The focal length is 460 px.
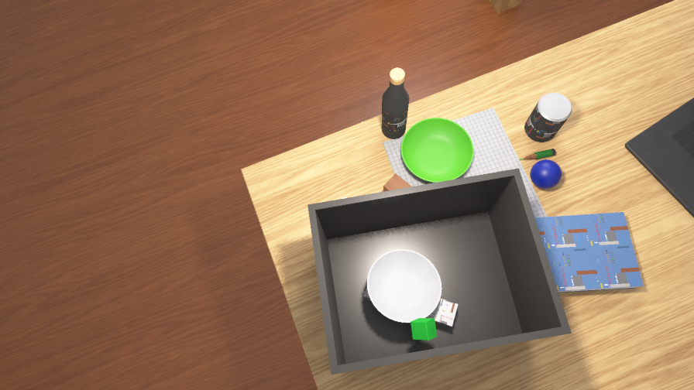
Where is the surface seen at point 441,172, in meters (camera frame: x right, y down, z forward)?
(0.225, -0.052, 1.101)

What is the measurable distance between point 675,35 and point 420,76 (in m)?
1.015

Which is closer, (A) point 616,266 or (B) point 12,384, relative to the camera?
(A) point 616,266

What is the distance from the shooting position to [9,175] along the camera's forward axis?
2.018m

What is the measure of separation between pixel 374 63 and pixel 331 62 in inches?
7.77

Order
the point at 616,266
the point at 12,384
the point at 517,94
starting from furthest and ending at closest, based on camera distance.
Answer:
the point at 12,384 → the point at 517,94 → the point at 616,266

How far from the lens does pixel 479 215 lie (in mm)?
1063

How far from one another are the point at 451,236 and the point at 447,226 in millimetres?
25

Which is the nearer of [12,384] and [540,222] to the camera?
[540,222]

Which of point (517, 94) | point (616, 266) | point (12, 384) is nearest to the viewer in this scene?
point (616, 266)

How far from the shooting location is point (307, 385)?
5.415 feet

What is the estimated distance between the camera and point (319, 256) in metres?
0.831

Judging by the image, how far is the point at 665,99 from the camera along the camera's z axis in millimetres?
1138

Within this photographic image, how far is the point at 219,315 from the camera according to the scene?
5.758ft

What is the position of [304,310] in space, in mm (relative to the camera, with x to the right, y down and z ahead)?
(-92, 254, 1017)

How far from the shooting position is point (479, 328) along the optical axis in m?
0.979

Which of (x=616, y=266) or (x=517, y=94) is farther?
(x=517, y=94)

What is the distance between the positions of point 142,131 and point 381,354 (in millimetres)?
1583

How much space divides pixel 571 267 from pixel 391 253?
0.383 m

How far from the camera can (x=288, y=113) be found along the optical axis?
80.23 inches

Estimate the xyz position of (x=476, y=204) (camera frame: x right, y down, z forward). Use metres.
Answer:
(0.279, 0.021, 0.998)

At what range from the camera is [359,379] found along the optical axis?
96.2 cm

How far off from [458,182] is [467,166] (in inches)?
8.62
